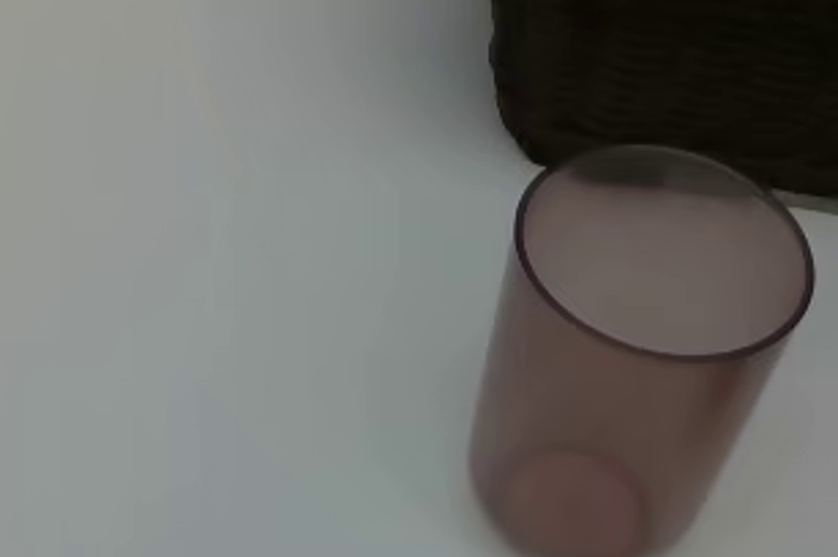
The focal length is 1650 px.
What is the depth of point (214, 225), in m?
0.497
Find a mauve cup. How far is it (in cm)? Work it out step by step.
Position in the image: (659, 282)
Edges: (495, 334), (760, 388)
Span in pixels = sqrt((760 - 495)**2 + (388 - 334)**2) = 270 px
Actual span ~ 6.1 cm
Distance = focal length * actual span / span in pixels = 1650 * 6.1 / 270 = 37.3 cm
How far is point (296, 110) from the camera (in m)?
0.529
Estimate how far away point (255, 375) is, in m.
0.464
